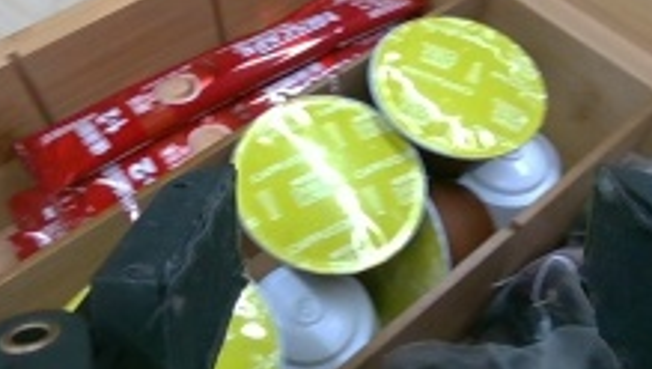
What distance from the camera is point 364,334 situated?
0.185 meters

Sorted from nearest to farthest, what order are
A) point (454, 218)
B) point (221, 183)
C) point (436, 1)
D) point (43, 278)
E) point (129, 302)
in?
point (129, 302) < point (221, 183) < point (43, 278) < point (454, 218) < point (436, 1)

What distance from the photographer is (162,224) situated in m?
0.083

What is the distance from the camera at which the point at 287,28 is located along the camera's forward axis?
0.747ft

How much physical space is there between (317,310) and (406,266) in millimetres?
28

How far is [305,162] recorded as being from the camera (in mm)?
176

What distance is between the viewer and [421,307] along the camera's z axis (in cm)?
14.9

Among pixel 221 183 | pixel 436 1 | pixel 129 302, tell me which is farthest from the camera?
pixel 436 1

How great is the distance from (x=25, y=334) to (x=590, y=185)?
157 mm

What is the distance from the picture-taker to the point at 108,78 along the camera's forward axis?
0.227 metres

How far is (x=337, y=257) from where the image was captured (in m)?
0.167

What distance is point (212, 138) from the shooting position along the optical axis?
209 mm

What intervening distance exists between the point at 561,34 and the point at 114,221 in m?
0.146

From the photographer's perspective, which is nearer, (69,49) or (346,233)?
(346,233)

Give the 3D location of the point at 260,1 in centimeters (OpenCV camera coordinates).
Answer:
(-2.5, -7.1, 25.0)

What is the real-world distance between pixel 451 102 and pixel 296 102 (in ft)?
0.146

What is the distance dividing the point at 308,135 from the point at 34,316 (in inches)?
4.65

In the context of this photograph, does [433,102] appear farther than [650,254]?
Yes

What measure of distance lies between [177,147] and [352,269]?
7.6cm

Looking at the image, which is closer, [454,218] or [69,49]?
[454,218]

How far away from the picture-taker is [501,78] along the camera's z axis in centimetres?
19.2

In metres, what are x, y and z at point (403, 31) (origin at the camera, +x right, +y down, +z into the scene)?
(0.024, -0.048, 0.199)

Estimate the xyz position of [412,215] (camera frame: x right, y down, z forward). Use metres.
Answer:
(0.024, 0.008, 0.175)
